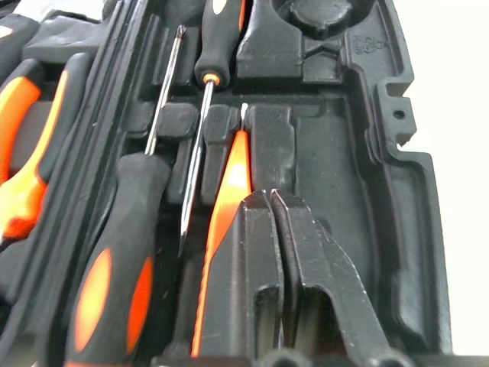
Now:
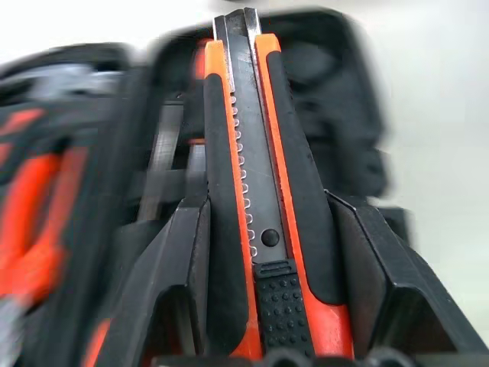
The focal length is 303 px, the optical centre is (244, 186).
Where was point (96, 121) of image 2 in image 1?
[90, 48]
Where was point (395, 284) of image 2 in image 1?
on the gripper
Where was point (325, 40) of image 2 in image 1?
out of view
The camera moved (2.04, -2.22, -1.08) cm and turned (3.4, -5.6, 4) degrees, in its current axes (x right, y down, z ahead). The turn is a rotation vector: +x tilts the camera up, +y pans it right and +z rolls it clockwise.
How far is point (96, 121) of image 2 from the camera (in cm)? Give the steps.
Same point in image 1: (90, 48)
Lens distortion: small
Corrected for the turn = (90, 48) rotated by (-3.4, 5.6, -4) degrees = (121, 84)
Parallax in y = 84 − 121 = -37 px
Pixels from centre = 84 − 186 = -102 px
Depth = (focal length × move down − pixels from centre × move ahead) / parallax = (303 × (-2.22) − (-102) × (-1.08)) / (-37) = (-672.66 − 110.16) / (-37) = -782.82 / (-37) = 21.2 cm
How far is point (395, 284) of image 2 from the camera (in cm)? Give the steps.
Same point in image 1: it moves with the camera, so can't triangulate
Depth ≈ 5.6 cm
